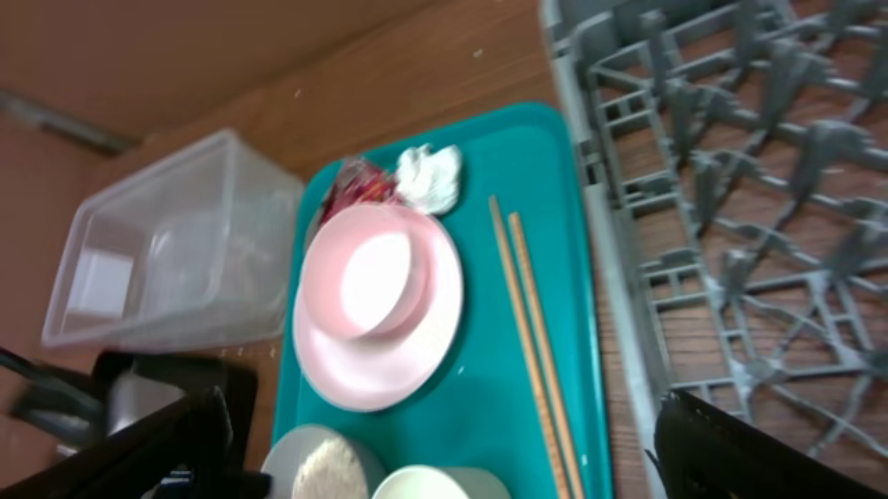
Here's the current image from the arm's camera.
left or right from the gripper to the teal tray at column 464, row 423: right
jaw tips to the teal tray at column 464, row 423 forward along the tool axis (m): 0.19
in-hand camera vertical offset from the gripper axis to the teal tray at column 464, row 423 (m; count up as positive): -0.20
